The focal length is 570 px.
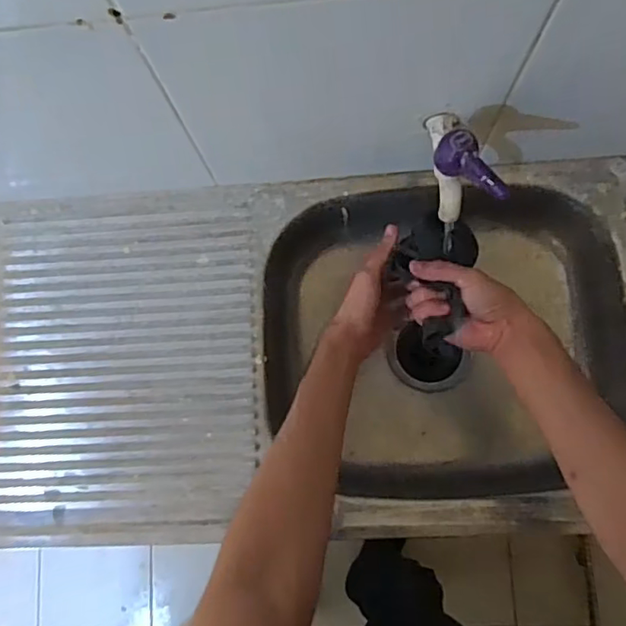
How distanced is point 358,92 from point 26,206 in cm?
42.5

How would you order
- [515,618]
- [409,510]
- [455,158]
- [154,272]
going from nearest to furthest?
1. [455,158]
2. [409,510]
3. [154,272]
4. [515,618]

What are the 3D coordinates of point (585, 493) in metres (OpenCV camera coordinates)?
(0.219, 0.145, 0.465)

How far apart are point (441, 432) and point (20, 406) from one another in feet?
1.69

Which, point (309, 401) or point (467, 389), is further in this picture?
point (467, 389)

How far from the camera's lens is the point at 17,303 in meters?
0.68

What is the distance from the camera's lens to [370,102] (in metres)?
0.65

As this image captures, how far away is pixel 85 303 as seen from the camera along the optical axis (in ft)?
2.24

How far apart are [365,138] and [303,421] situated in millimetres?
354

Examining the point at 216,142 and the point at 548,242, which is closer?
the point at 216,142

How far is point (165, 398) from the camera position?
0.66 metres

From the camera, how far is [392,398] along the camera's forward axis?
2.466ft

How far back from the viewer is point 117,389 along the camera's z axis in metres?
0.66

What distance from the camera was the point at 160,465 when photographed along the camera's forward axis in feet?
2.12

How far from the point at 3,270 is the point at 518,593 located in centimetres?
134.6

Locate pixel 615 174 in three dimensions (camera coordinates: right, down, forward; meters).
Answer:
(0.343, -0.157, 0.657)

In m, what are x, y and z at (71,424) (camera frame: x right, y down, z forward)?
(-0.282, 0.129, 0.660)

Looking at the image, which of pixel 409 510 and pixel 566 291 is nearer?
pixel 409 510

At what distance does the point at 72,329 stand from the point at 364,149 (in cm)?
40.9

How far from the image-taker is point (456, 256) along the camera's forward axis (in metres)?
0.60

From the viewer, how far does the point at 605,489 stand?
0.45 m

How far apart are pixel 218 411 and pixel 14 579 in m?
1.22

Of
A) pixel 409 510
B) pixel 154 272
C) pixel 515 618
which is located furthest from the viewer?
pixel 515 618
